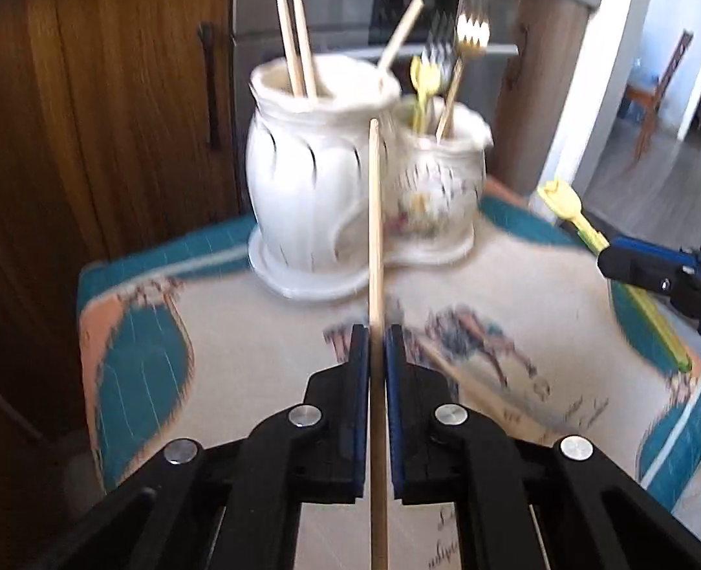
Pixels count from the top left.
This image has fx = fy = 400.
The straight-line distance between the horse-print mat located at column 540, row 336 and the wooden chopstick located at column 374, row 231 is 196 millimeters.
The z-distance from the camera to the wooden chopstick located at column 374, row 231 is 148 millimeters.
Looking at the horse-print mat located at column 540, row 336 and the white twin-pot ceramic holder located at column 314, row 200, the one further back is the horse-print mat.
